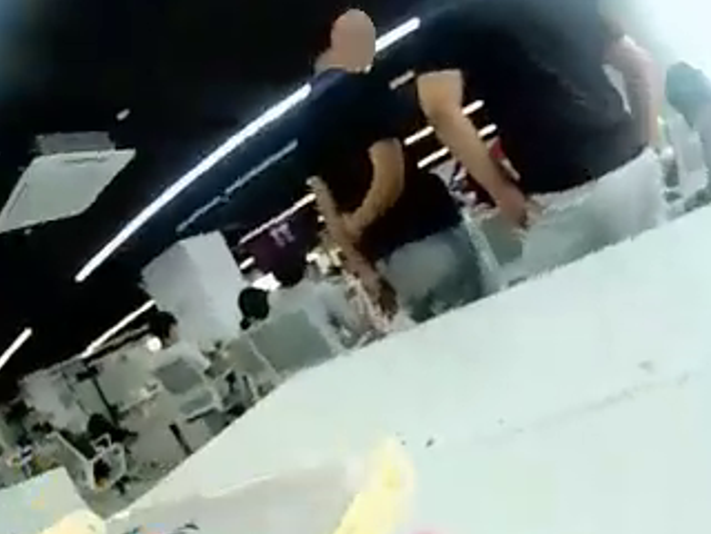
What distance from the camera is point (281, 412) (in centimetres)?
78.7

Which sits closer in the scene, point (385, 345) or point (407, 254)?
point (385, 345)

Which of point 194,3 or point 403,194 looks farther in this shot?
point 194,3

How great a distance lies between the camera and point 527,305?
712 mm

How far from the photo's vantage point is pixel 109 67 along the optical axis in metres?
2.48

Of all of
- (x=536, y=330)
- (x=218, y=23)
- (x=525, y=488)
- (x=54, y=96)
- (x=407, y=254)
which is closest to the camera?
(x=525, y=488)

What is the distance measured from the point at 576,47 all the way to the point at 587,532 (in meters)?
1.04

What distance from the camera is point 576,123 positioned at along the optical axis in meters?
0.94

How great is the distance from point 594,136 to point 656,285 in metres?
0.57

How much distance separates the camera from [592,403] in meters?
0.33

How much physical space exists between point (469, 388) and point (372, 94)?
99.0 cm

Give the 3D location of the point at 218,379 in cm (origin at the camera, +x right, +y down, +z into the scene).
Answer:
(-98.7, 80.5, 324.3)

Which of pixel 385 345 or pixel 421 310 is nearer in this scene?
pixel 385 345

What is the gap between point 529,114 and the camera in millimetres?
970

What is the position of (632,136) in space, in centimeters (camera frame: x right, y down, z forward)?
(64.5, -32.8, 93.6)

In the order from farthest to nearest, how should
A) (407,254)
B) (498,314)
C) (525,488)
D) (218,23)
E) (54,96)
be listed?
(218,23) > (54,96) > (407,254) > (498,314) > (525,488)

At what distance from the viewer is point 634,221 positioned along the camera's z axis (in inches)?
37.18

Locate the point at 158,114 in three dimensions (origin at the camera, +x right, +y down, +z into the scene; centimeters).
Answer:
(-143.3, -121.9, 324.6)

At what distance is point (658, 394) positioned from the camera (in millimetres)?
283

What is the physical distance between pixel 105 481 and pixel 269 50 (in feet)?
11.44

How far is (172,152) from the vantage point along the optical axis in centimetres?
380.8

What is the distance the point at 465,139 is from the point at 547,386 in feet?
2.41

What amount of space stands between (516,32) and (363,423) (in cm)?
89.7
